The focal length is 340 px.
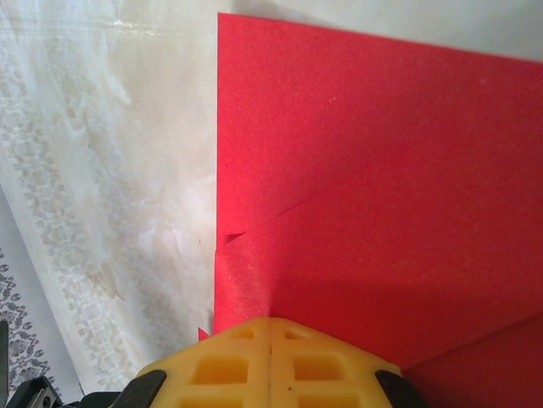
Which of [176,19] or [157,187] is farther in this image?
[157,187]

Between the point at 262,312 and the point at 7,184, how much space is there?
546 mm

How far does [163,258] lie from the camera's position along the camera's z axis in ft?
0.440

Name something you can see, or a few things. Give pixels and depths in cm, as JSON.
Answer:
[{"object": "paper", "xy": [382, 170], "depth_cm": 5.7}]

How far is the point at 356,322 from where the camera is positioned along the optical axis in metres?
0.071

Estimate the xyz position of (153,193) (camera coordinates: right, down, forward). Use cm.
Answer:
(-4.3, -0.5, 12.2)

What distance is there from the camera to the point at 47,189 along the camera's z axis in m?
0.267

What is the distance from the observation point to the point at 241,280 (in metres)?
0.095

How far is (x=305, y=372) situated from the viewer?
72mm

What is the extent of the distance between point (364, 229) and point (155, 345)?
0.524ft

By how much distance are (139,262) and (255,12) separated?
128mm

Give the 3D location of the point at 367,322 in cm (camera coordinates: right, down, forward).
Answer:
(2.0, 2.4, 6.9)

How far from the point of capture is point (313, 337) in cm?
7.7

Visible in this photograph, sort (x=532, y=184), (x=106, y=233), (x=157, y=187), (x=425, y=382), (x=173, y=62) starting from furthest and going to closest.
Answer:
1. (x=106, y=233)
2. (x=157, y=187)
3. (x=173, y=62)
4. (x=425, y=382)
5. (x=532, y=184)

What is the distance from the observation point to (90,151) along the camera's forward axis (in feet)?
0.528

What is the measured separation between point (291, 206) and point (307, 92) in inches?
0.98

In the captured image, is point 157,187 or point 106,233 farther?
point 106,233

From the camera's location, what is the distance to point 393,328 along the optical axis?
0.216ft
